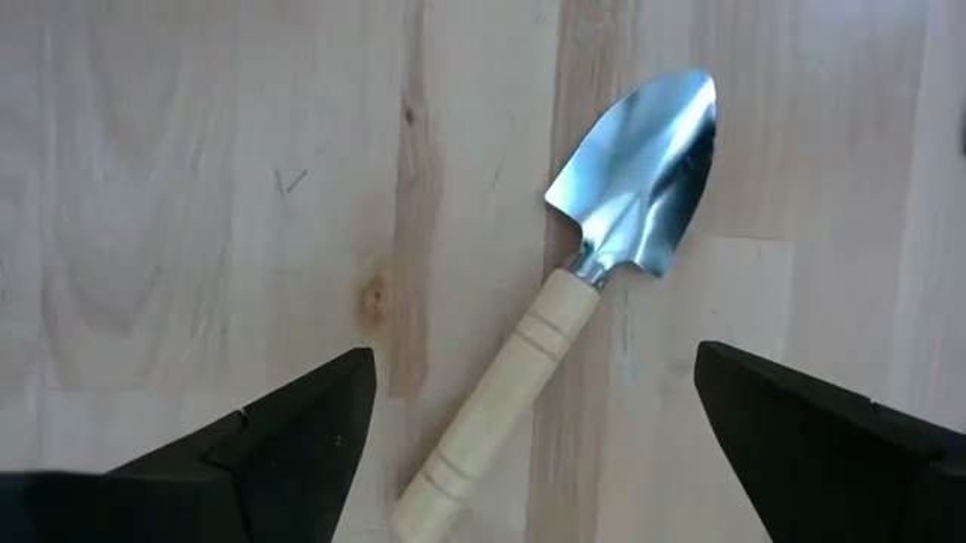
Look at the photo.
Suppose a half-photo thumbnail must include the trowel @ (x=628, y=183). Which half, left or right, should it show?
Right.

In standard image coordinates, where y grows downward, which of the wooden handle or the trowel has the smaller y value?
The trowel.

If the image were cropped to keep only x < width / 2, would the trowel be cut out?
Yes.

